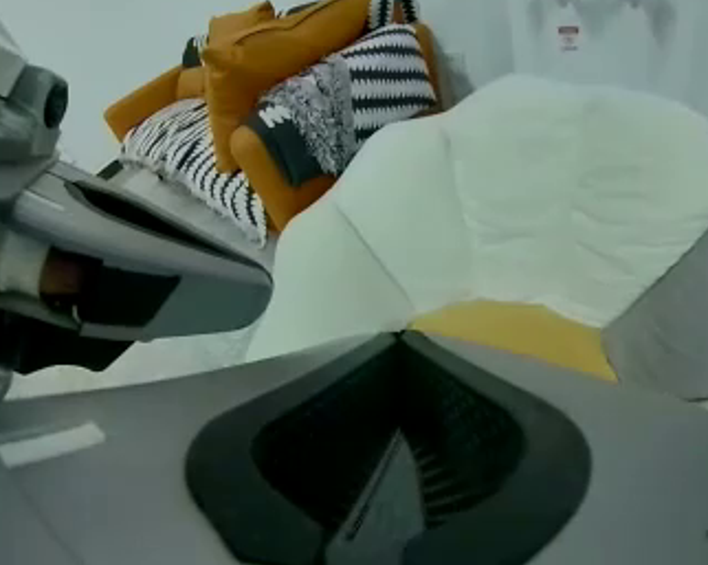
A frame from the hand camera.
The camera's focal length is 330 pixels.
The camera sees the seat cushion @ <520, 333> at a depth of 56.0cm.
From the lens, the spot at <319, 227> is about 63.2cm away.
The camera is separated from the spot at <275, 135> by 58.5cm.
Of the spot at <473, 104> and the spot at <372, 165>, the one sitting further away is the spot at <372, 165>.
Measured from the camera, the spot at <548, 100> is 39.0cm away.
The camera sees the spot at <133, 108> at a depth of 161.9cm.
